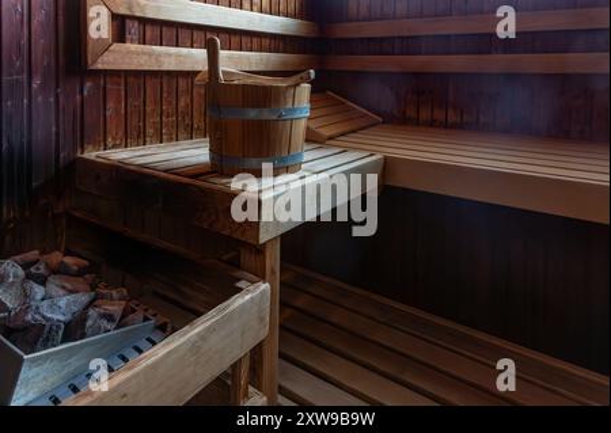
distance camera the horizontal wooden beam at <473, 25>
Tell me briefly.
8.3 feet or so.
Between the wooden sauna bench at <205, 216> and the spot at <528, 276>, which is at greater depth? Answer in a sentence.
I'd go with the spot at <528, 276>.
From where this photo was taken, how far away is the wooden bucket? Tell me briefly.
Depth: 6.2 feet.
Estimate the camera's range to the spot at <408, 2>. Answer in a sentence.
It's 8.9 feet away.
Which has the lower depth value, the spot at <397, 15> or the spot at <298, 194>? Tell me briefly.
The spot at <298, 194>.
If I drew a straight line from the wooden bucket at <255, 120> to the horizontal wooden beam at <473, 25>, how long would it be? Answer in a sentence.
I get 3.3 feet.
